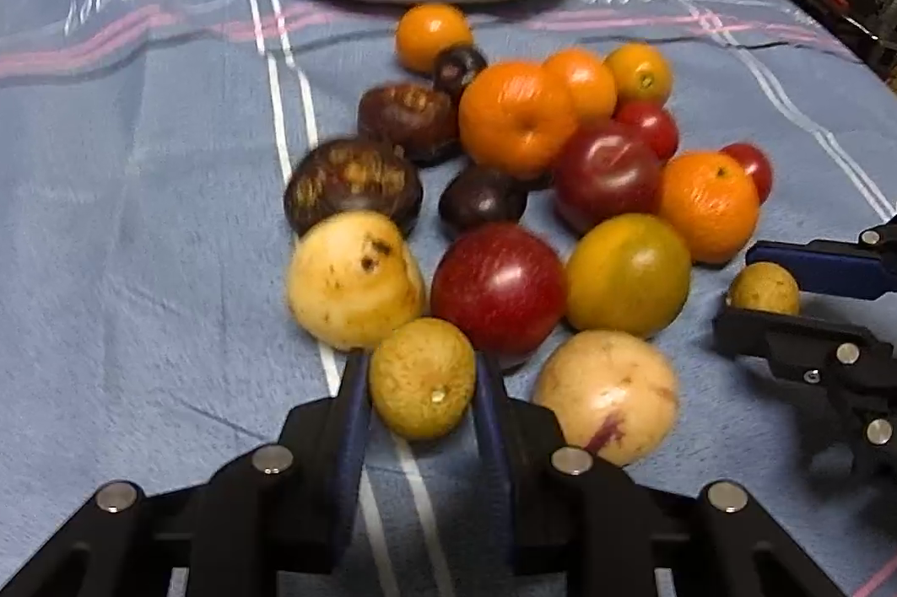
- To grab the yellow-green fruit seen at (421, 370) from the side while staying clear of the pale fruit seen at (609, 389), approach from its left or right side, camera's view?
- Left
- Sweeping your eyes across the image from right to left, which do you reach first, the yellow-green fruit seen at (421, 370) or the pale fruit seen at (609, 389)?
- The pale fruit
